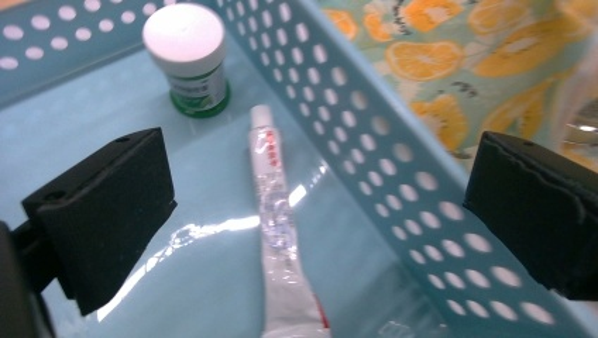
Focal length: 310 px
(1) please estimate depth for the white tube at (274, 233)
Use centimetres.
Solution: approximately 16.0cm
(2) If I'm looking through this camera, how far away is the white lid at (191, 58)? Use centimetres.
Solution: approximately 15.3cm
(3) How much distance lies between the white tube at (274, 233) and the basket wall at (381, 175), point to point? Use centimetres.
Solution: approximately 6.2cm
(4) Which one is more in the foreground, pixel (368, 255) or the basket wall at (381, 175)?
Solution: the basket wall at (381, 175)
